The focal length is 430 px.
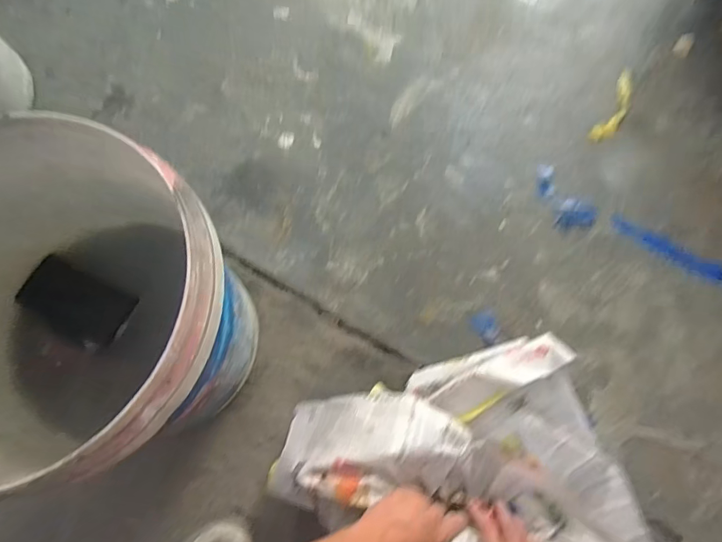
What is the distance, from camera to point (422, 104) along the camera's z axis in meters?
0.81

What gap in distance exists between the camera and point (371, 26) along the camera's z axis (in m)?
0.86

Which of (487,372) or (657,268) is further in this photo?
(657,268)

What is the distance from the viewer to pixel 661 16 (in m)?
0.91

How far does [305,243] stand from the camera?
718 mm

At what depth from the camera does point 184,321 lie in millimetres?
320

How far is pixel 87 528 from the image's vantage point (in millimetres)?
589

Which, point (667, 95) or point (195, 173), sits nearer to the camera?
point (195, 173)

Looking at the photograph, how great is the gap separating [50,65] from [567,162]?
3.309 feet

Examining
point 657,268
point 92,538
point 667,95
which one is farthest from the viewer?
point 667,95

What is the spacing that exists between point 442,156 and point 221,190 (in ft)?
1.30

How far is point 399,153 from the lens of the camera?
775 mm

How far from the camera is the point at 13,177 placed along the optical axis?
1.444 ft

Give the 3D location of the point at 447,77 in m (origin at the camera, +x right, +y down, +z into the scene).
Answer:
(0.164, -0.372, 0.832)

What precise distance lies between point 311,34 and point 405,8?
0.20 m

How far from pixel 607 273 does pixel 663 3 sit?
64.3cm

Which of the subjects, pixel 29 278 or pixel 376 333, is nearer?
pixel 29 278

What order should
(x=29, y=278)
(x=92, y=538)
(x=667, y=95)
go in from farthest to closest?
(x=667, y=95), (x=92, y=538), (x=29, y=278)

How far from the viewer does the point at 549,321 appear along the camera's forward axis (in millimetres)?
702

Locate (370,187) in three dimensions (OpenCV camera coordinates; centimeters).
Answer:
(1.4, -14.6, 74.8)

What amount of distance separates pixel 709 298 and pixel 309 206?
67.9cm

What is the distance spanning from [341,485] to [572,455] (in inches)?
12.91

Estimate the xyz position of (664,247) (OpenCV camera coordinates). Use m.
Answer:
(0.519, -0.041, 0.755)
